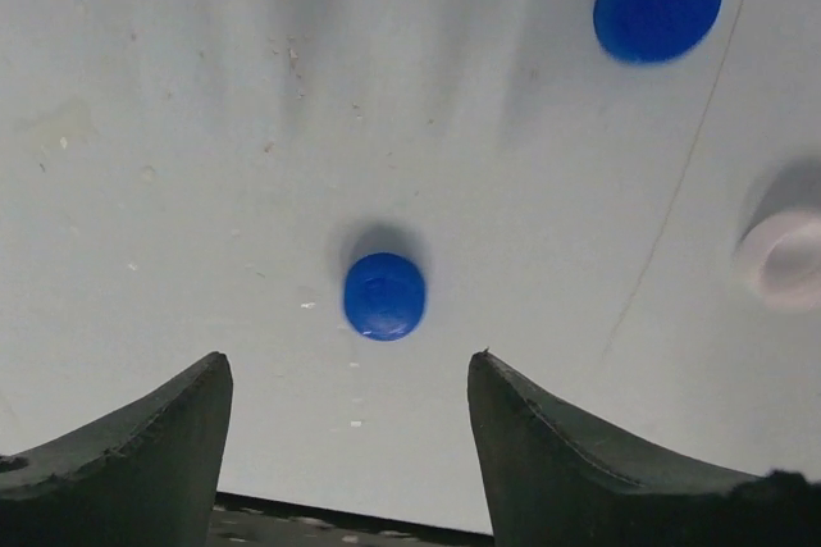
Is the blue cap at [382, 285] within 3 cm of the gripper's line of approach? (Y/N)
Y
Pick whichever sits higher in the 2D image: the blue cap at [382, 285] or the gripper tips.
In the 2D image, the blue cap at [382, 285] appears higher than the gripper tips.
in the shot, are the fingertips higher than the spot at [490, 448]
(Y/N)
Y.
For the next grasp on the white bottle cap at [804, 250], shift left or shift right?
The answer is right.
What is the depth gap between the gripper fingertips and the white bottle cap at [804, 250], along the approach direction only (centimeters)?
4.5 cm more.
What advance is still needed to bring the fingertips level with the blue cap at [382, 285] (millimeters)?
Around 43 mm to go.
